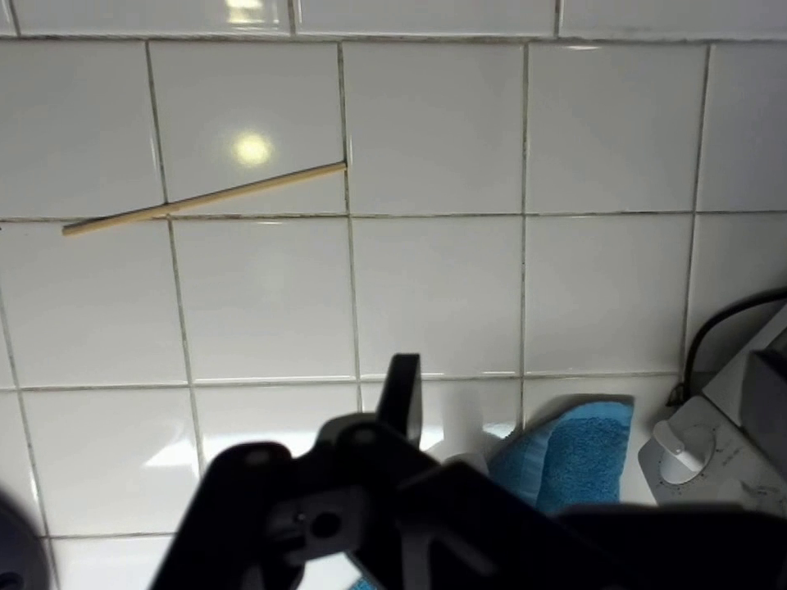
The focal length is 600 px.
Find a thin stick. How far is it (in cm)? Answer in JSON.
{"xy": [204, 200], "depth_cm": 37.5}
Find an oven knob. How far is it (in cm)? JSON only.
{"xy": [682, 453], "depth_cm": 34.4}
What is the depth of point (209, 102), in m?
0.362
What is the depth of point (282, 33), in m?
0.353
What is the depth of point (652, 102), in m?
0.375
